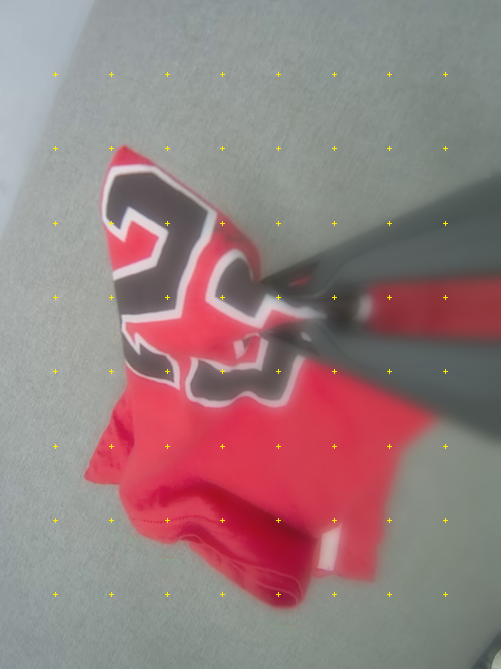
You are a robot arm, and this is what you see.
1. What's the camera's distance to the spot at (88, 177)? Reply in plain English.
The camera depth at the spot at (88, 177) is 0.271 m.
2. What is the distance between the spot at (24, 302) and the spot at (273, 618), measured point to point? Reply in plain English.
distance from the spot at (24, 302) to the spot at (273, 618) is roughly 0.318 m
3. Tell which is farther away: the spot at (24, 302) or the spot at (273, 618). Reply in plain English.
Of the pair the spot at (24, 302) and the spot at (273, 618), the one farther out is the spot at (24, 302).
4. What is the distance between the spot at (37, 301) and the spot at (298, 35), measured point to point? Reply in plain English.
A straight line from the spot at (37, 301) to the spot at (298, 35) would be 0.291 m long.
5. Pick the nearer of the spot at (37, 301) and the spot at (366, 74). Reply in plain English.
Checking the spot at (37, 301) against the spot at (366, 74), the one with less depth is the spot at (366, 74).
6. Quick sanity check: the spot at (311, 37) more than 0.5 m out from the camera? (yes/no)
no
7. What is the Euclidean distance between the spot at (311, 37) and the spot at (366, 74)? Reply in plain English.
The Euclidean distance from the spot at (311, 37) to the spot at (366, 74) measures 0.049 m.
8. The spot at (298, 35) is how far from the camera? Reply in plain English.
The photo places the spot at (298, 35) at a depth of 0.212 m.
